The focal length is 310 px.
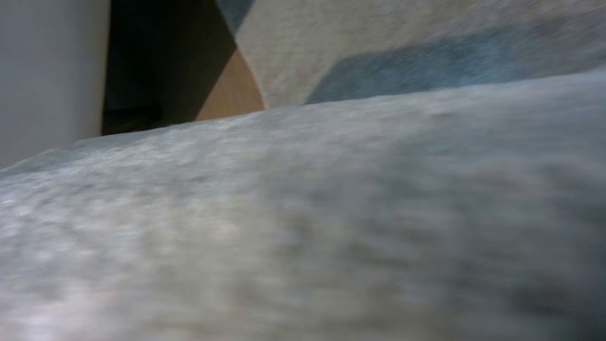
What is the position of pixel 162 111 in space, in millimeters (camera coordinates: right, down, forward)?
(-266, -113, 559)

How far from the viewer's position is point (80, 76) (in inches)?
10.59

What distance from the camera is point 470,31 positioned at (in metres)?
0.174

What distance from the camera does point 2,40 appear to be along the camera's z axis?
0.670 ft

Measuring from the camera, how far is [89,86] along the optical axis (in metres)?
0.287

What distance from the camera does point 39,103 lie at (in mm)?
268

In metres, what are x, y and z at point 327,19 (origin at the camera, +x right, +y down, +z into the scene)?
(0.016, -0.117, 0.232)

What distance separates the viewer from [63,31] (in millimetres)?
225

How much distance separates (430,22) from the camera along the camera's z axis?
185 millimetres

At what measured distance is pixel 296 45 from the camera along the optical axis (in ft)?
0.854

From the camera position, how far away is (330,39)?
0.774 feet

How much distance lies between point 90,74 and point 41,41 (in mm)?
55

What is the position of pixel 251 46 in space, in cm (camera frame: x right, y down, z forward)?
(-5.4, -12.3, 29.5)
